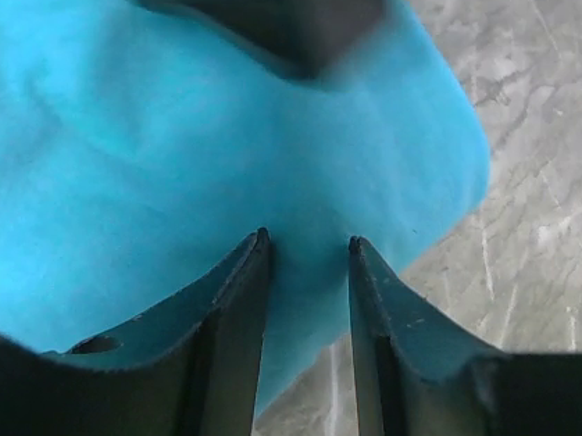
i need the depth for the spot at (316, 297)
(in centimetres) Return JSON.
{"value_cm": 17.0}
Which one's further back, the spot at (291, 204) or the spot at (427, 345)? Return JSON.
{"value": "spot at (291, 204)"}
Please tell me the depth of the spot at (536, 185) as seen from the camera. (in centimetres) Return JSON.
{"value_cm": 23.7}
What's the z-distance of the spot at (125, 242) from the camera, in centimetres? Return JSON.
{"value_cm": 15.1}
